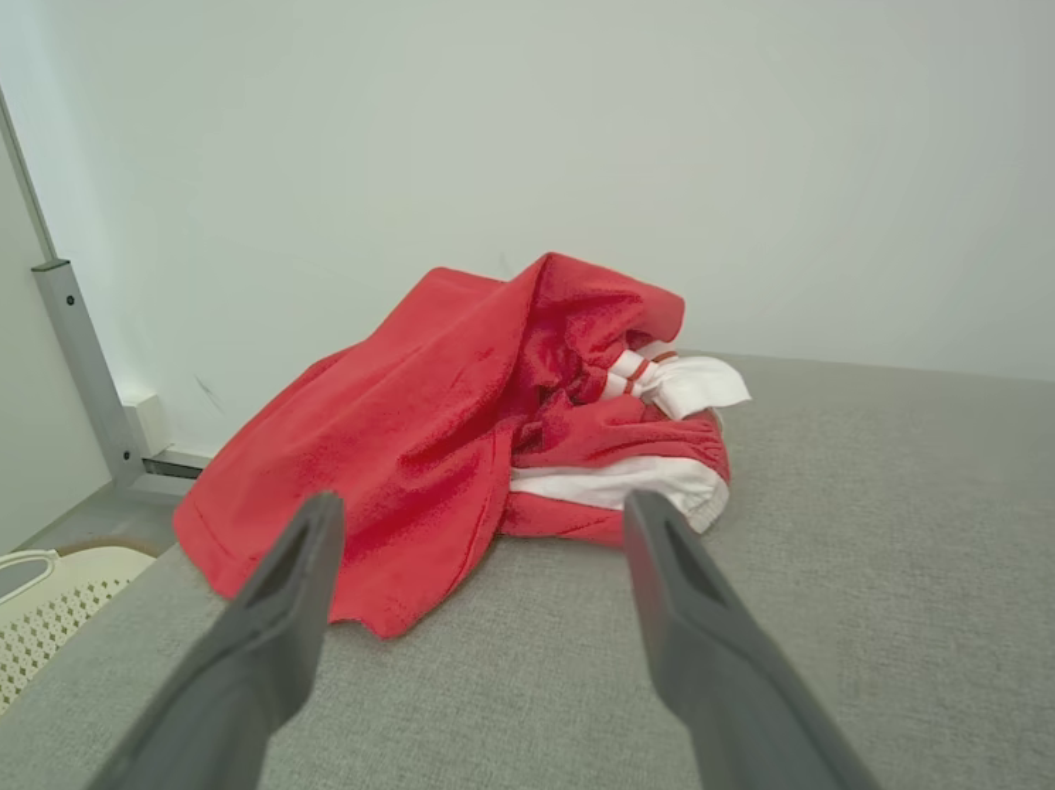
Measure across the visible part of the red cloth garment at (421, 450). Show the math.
Actual size ≈ 28.8 cm
Endpoints: (177, 537), (679, 359)
Size in the image = √((679 - 177)² + (537 - 359)²) = 533 px
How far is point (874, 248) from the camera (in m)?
0.595
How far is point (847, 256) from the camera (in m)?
0.604
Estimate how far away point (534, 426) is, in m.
0.339
